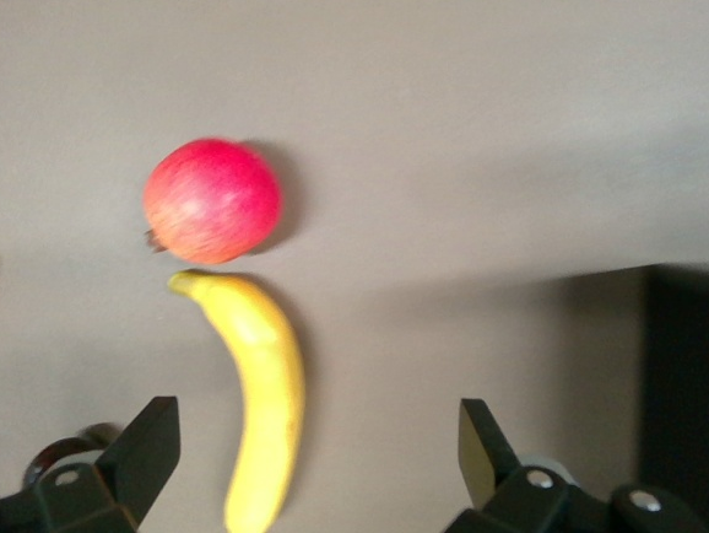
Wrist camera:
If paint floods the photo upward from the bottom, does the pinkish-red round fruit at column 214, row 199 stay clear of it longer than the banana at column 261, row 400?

yes

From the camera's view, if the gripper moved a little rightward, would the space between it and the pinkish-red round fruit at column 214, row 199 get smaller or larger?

larger

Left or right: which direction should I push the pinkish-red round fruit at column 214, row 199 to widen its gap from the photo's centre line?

left

